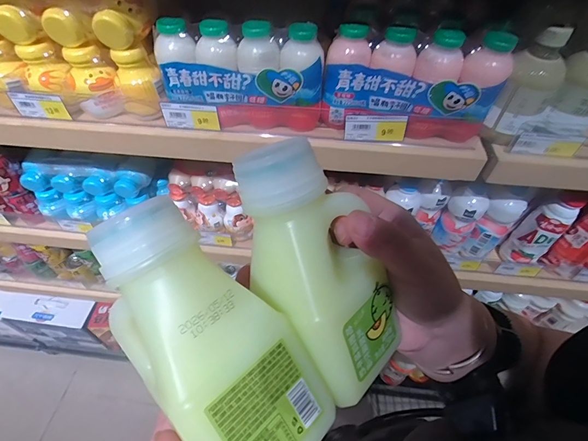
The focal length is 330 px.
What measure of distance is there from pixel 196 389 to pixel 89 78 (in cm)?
46.5

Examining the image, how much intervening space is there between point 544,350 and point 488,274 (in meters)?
0.441

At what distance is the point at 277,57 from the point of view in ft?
1.281

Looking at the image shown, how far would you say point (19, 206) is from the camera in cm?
68.9

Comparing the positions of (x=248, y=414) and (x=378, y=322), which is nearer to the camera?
(x=248, y=414)

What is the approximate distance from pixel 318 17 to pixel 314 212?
1.760ft

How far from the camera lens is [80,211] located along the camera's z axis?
68.7 centimetres

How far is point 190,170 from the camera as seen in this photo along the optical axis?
625 mm

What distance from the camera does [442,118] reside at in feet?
1.363

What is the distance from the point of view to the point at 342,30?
36.6cm

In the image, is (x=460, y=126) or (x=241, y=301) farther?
(x=460, y=126)

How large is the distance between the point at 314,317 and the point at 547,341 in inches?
10.37

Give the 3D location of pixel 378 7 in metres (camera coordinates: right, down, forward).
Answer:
(0.106, -0.266, 0.411)

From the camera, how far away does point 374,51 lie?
37.5cm

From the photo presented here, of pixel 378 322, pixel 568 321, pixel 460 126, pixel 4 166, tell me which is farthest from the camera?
pixel 568 321

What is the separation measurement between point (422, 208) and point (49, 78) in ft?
2.016

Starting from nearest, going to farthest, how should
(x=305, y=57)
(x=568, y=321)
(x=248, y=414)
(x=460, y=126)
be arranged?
(x=248, y=414) → (x=305, y=57) → (x=460, y=126) → (x=568, y=321)

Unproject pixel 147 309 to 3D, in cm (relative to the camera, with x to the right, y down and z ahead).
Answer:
(-6.0, 3.7, 13.6)

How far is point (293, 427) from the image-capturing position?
0.137 meters

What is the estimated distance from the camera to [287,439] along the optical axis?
13.5 centimetres

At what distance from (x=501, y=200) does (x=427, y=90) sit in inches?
12.39

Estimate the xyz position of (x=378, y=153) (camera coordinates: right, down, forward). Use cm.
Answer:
(11.6, -9.3, 45.1)

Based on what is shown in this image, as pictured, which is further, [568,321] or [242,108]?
[568,321]
